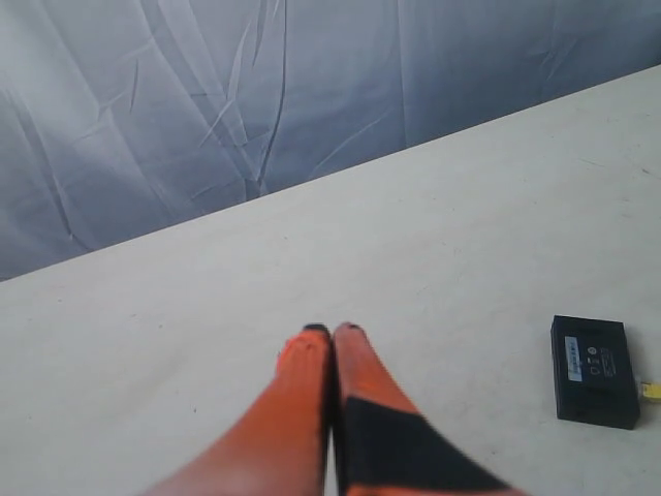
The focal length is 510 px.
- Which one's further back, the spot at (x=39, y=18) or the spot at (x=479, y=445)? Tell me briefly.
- It's the spot at (x=39, y=18).
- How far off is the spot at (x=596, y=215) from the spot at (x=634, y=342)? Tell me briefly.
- 0.171 meters
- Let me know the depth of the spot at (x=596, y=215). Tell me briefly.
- Maybe 0.571 meters.
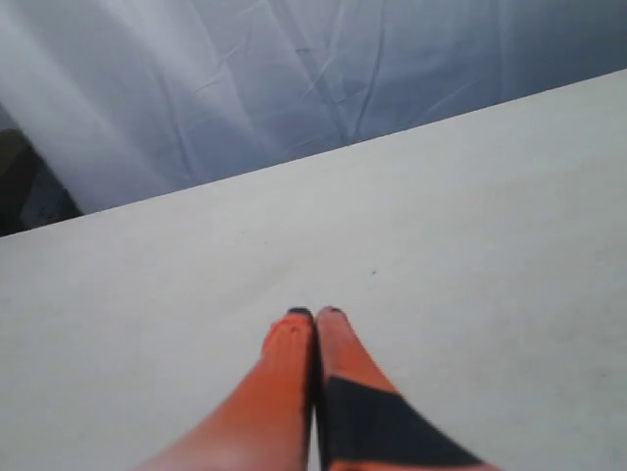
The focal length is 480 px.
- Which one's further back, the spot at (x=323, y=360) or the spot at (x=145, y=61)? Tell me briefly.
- It's the spot at (x=145, y=61).
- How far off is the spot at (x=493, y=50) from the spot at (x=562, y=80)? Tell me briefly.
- 0.147 meters
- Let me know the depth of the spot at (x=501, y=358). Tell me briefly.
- Maybe 0.383 meters.
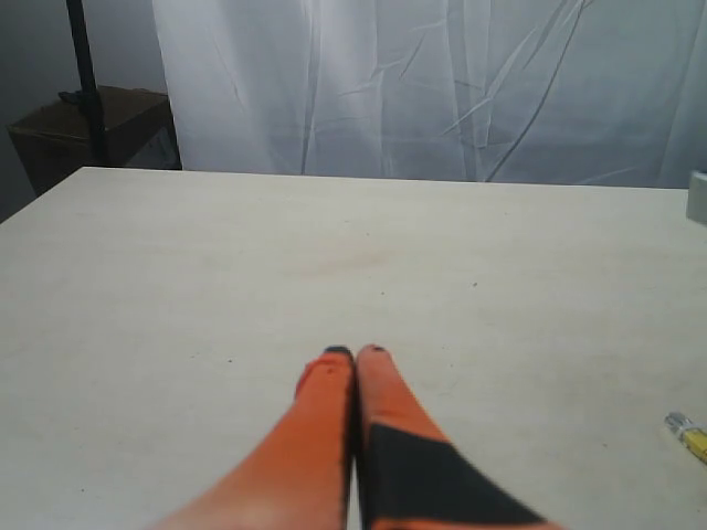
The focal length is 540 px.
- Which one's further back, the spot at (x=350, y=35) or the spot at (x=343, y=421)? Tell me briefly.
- It's the spot at (x=350, y=35).
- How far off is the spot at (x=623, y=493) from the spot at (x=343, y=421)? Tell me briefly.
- 0.303 meters
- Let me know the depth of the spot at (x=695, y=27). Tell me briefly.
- Maybe 0.734 meters.
